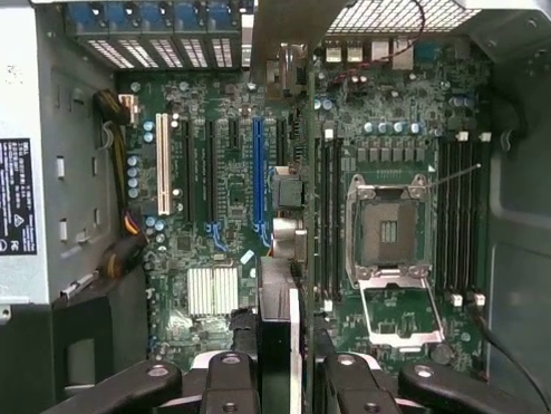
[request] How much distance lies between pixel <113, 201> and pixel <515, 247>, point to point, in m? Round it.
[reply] 0.34 meters.
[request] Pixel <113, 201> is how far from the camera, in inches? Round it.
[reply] 14 inches.
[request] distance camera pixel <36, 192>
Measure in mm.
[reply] 234 millimeters.
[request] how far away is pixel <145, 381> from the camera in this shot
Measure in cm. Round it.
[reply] 10 centimeters.
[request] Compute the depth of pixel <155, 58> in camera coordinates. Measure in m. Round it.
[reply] 0.33 meters.
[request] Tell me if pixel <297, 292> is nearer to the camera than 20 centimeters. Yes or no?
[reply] Yes.
